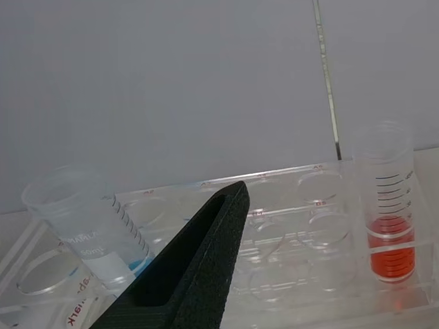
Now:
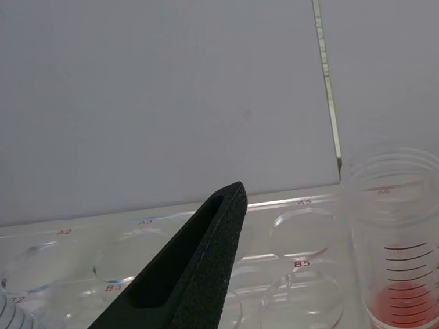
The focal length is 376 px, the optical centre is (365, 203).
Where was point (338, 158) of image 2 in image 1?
[336, 142]
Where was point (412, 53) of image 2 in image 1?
[391, 58]
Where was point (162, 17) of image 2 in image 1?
[201, 35]
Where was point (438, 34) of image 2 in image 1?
[410, 43]
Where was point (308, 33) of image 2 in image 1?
[311, 45]
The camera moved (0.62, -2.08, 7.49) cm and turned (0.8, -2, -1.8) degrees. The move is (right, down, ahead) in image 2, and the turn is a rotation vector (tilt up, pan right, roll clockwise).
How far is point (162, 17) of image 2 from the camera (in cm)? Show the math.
Match in image 1: (201, 35)
Lens distortion: small
Without the rotation = (201, 35) rotated by (-0.8, 2, 1.8) degrees = (222, 39)
Shift in x = 222 - 162 = 60 px
Pixels from centre = 222 - 365 = -143 px
Depth = (focal length * move right - pixels from centre * move ahead) / shift = (376 * 0.62 - (-143) * 7.49) / 60 = (233.12 - (-1071.07)) / 60 = 1304.19 / 60 = 21.7 cm
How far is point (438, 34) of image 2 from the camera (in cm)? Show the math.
Match in image 1: (410, 43)
Lens distortion: small
Without the rotation = (410, 43) rotated by (-0.8, 2, 1.8) degrees = (428, 50)
Shift in y = 50 - 34 = 16 px
Pixels from centre = 50 - 203 = -153 px
Depth = (focal length * move down - pixels from centre * move ahead) / shift = (376 * (-2.08) - (-153) * 7.49) / 16 = (-782.08 - (-1145.97)) / 16 = 363.89 / 16 = 22.7 cm
